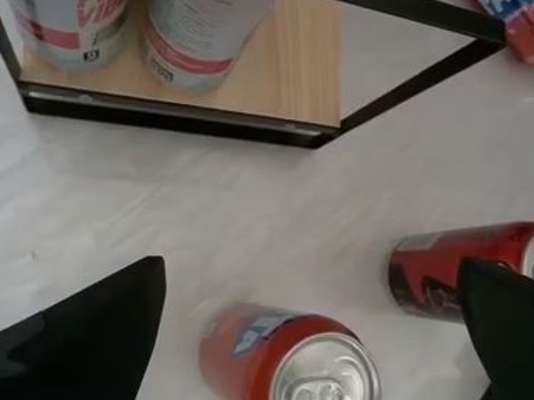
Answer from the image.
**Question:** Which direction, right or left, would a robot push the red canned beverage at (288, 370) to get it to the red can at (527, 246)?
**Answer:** right

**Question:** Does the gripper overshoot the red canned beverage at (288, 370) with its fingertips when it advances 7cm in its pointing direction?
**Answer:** yes

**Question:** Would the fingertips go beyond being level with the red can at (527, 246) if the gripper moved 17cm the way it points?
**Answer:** yes

